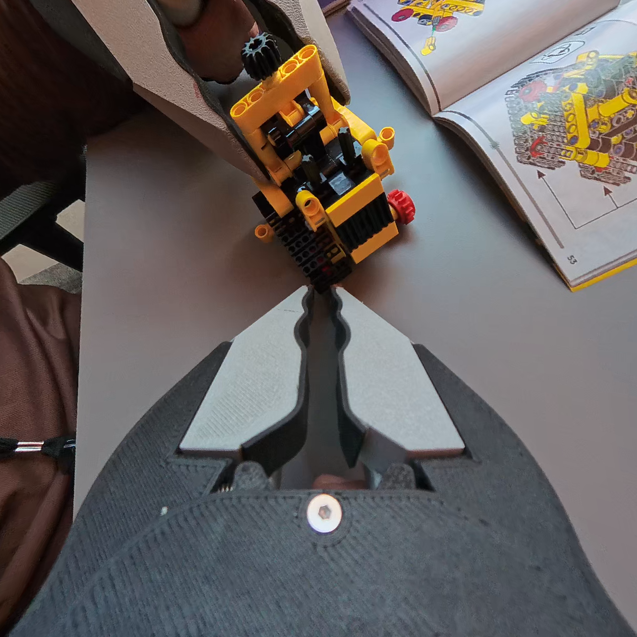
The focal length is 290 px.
closest to lens, the spot at (581, 461) or the spot at (86, 386): spot at (581, 461)
closest to lens, the spot at (51, 353) or the model at (362, 210): model at (362, 210)
closest to lens, the black track strip at (310, 247) or the spot at (422, 394): spot at (422, 394)
closest to lens, the spot at (555, 26) or the spot at (135, 466): spot at (135, 466)
